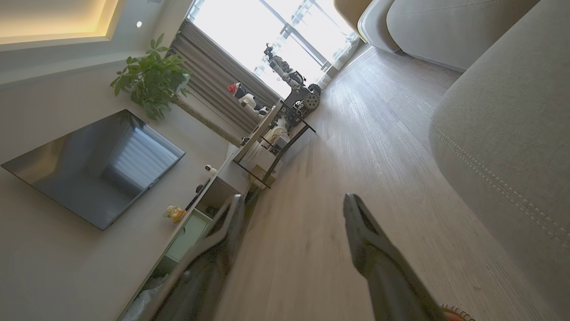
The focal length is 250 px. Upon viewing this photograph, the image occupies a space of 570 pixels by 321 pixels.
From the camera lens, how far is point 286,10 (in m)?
3.603

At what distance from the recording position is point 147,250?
192.0 centimetres

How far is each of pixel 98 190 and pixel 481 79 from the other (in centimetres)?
241.3

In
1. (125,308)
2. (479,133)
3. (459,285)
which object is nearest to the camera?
(479,133)

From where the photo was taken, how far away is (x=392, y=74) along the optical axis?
5.849 feet

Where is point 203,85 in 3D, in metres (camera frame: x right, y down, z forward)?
(-1.311, -1.198, 4.088)

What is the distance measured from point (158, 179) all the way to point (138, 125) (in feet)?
2.507

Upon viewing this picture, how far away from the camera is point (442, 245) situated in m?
0.639

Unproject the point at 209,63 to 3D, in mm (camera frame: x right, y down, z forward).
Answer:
(-1188, -1514, 3971)

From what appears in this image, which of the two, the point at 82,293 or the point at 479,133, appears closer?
the point at 479,133

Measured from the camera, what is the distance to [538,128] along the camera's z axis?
0.758ft

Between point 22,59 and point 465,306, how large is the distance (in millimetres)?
3612

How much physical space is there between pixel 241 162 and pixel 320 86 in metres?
1.955

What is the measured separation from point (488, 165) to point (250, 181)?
2457 mm

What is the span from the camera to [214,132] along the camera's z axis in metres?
3.570

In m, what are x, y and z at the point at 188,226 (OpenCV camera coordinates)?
(-0.705, 0.482, 1.862)

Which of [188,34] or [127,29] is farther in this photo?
[188,34]

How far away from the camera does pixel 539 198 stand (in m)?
0.212

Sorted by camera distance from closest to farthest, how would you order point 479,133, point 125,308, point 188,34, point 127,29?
point 479,133, point 125,308, point 127,29, point 188,34

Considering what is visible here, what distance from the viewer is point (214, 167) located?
9.990ft

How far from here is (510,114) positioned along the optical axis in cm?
26.8

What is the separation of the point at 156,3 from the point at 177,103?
1527 millimetres

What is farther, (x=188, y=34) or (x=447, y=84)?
(x=188, y=34)
